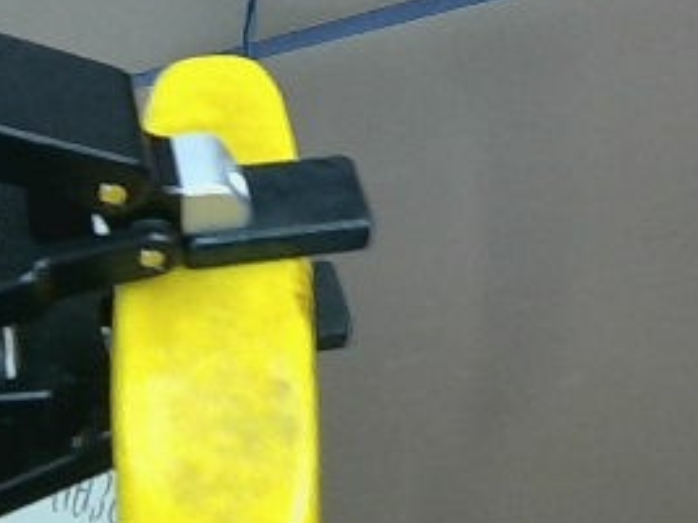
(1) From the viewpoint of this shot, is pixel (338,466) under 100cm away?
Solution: yes
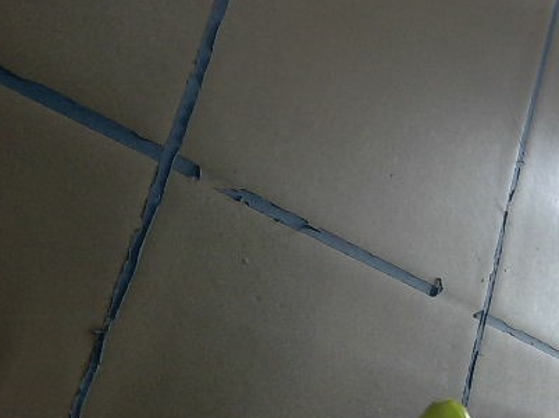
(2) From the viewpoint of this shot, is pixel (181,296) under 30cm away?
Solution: no
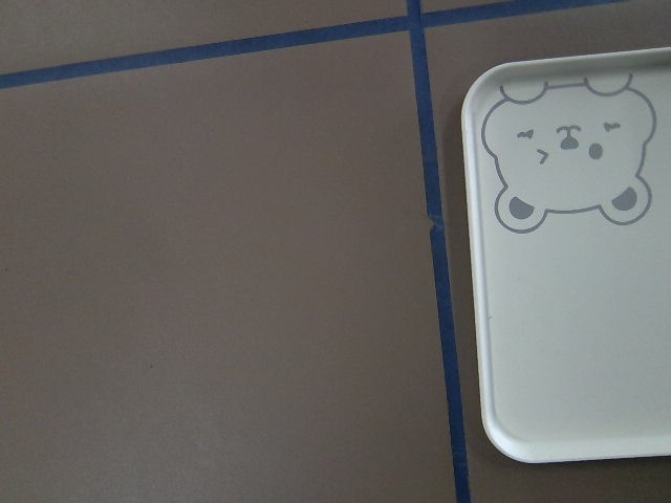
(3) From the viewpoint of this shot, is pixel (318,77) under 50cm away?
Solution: yes
